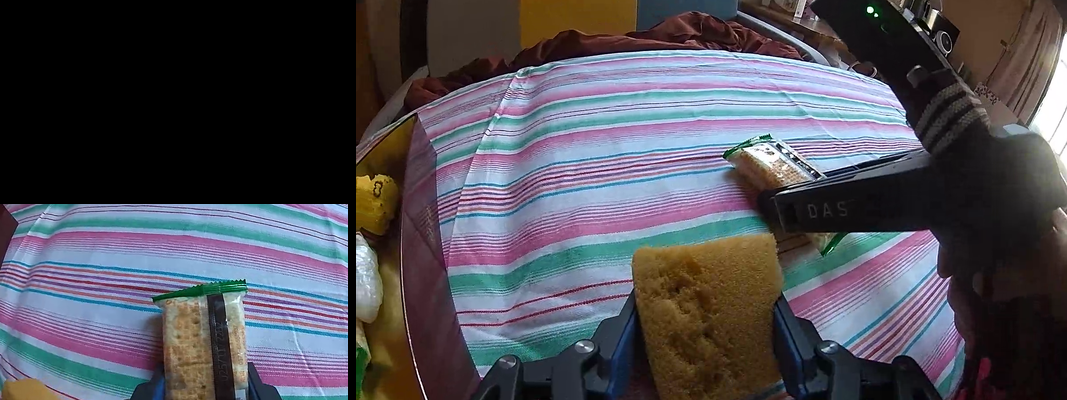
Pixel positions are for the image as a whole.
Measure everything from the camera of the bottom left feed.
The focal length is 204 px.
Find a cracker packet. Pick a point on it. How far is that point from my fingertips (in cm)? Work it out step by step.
Where the fingertips would meet: pixel (205, 370), depth ≈ 12.9 cm
Cracker packet: pixel (205, 371), depth ≈ 9.9 cm
Forward = object depth - fingertip depth = 9.9 - 12.9 = -3.0 cm
Right of the fingertips ≈ 0.0 cm
Down from the fingertips ≈ -0.8 cm
Total distance = √(forward² + right² + down²) = √((-3.0)² + 0.0² + (-0.8)²) = 3.1 cm
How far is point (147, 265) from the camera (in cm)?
14.8
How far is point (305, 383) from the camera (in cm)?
11.6
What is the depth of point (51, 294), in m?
0.137
